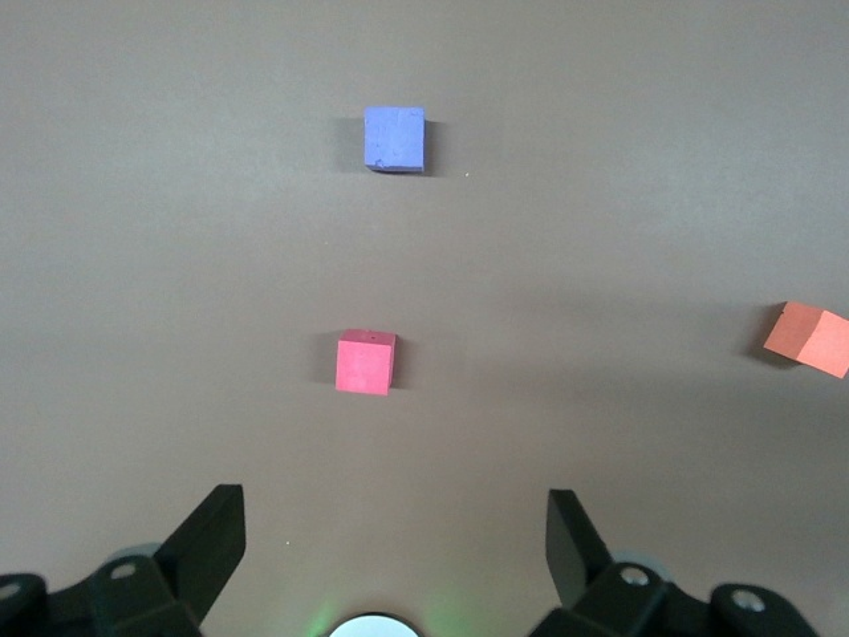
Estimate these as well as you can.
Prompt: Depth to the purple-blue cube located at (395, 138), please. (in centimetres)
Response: Approximately 53.1 cm.

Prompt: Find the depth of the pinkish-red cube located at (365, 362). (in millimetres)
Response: Approximately 581 mm.

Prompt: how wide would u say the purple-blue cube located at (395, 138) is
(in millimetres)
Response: Approximately 65 mm.

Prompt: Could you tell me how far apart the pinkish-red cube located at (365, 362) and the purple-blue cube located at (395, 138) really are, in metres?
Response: Approximately 0.244 m.

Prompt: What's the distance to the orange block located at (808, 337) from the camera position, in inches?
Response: Approximately 22.3 in.

